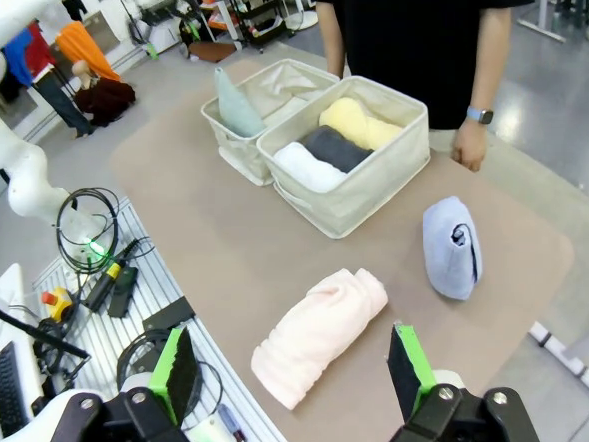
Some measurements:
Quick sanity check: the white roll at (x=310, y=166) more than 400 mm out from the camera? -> yes
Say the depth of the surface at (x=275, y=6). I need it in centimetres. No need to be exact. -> 289 cm or so.
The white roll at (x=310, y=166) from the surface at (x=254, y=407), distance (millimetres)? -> That's roughly 490 mm.
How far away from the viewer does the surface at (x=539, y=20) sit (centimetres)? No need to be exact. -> Roughly 234 cm from the viewpoint.
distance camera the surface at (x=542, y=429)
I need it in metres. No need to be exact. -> It's 1.00 m away.
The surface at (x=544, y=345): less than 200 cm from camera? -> yes
